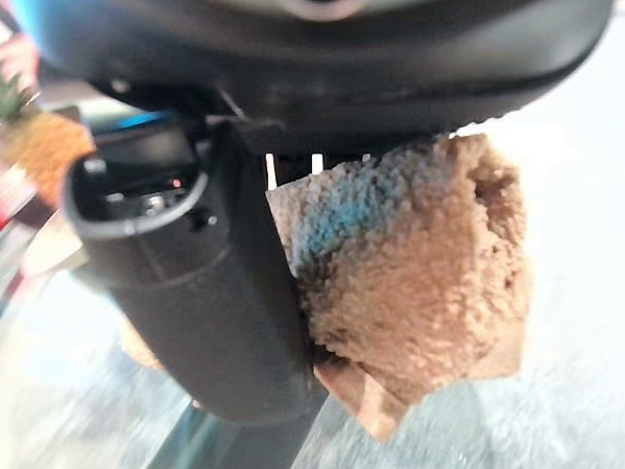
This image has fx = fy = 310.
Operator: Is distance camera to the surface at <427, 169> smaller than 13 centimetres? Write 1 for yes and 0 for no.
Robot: 1
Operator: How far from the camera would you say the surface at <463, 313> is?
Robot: Approximately 6.3 centimetres.
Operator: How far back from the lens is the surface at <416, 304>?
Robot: Approximately 6.5 centimetres.
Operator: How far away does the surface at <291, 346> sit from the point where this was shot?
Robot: Approximately 6.7 centimetres.
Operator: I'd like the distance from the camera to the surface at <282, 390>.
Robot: Approximately 6.9 centimetres.
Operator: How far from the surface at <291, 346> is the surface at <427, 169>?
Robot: Approximately 4.5 centimetres.
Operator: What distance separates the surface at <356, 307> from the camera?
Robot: Approximately 6.8 centimetres.
